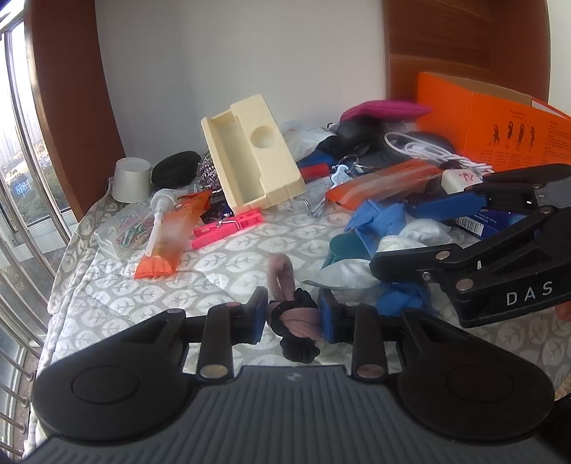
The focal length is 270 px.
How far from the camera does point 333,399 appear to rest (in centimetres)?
5.3

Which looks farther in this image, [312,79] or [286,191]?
[312,79]

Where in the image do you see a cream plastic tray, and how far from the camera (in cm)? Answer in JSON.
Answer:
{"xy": [249, 157], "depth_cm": 20.8}

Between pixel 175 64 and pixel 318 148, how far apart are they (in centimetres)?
20.1

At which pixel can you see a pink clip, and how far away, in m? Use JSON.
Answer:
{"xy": [228, 228], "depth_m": 0.210}

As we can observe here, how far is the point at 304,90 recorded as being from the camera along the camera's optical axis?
29.1 centimetres

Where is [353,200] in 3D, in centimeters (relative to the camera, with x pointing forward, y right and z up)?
(20.0, 4.3, 3.1)

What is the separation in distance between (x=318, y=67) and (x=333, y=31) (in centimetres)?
5.4

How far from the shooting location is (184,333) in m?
0.087

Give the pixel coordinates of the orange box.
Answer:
[500, 118]

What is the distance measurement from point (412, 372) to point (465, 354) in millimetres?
19

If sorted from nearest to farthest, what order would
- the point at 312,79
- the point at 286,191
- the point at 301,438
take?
the point at 301,438
the point at 286,191
the point at 312,79

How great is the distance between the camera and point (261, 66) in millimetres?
265

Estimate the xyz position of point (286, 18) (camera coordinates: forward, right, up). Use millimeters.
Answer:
(232, -12, 257)

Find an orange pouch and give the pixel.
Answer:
(171,232)

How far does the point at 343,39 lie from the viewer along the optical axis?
0.842ft

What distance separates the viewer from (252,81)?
274 mm

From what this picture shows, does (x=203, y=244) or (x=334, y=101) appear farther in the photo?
(x=334, y=101)

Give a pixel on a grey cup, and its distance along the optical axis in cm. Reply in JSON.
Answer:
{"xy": [131, 178], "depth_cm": 25.3}

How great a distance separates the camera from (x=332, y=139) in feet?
0.768

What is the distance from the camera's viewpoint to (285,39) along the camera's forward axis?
248 millimetres

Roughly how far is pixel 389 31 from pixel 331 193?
25.0cm
